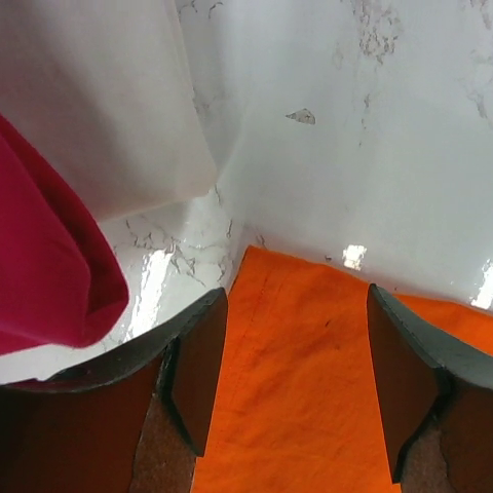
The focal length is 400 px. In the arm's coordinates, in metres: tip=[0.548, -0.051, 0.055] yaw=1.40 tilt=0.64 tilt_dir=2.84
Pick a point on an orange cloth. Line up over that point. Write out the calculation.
Orange cloth: at (297, 420)
Where the gripper would land: (288, 271)
Offset right in the image ≈ 0.004 m
Offset up in the image ≈ -0.082 m
Image right, in the arm's axes = (cos(yaw), sin(yaw)) = (cos(1.40), sin(1.40)) = (0.170, 0.985)
Image up, in the arm's axes = (-sin(yaw), cos(yaw)) = (-0.985, 0.170)
Move = offset right × image right + offset up × image up = 0.004 × (0.170, 0.985) + (-0.082) × (-0.985, 0.170) = (0.081, -0.010) m
Goal = tip + move = (0.548, -0.051) + (0.081, -0.010) = (0.629, -0.061) m
Length of the move = √(0.081² + (-0.010)²) = 0.082 m
Lined up to begin with (within 0.02 m)? 0.082 ≥ 0.02, so no
